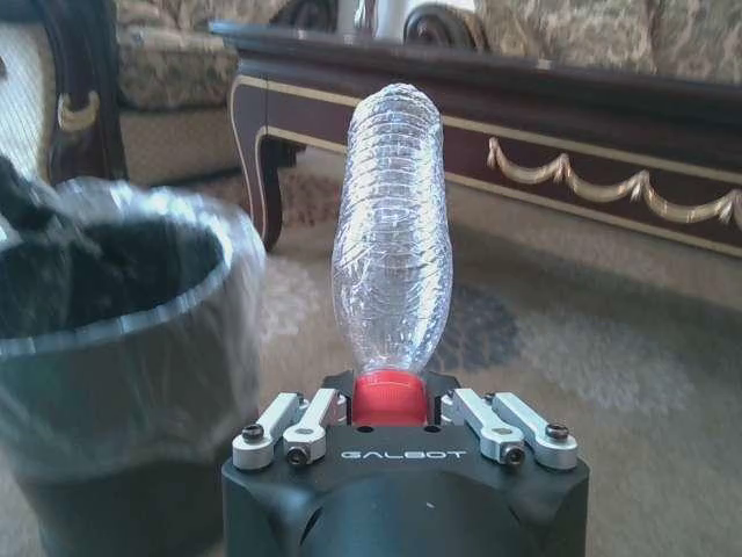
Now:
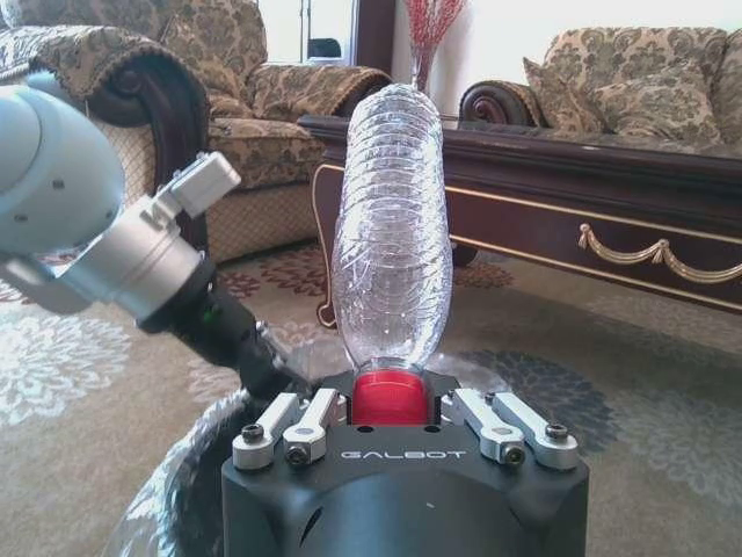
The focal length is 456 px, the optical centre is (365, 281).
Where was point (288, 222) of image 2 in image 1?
[217, 147]
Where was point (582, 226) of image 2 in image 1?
[491, 144]
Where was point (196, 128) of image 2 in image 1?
[102, 34]
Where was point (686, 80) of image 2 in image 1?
[630, 12]
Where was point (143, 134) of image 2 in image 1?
[37, 36]
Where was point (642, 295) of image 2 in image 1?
[569, 228]
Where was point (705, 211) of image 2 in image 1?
[602, 126]
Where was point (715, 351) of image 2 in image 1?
[625, 278]
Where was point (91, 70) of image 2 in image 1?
out of view
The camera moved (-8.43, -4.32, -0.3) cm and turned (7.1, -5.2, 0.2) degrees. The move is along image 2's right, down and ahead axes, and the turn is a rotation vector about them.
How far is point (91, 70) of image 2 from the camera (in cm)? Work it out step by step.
Match in image 1: out of view, so can't triangulate
Estimated depth ≈ 98.4 cm
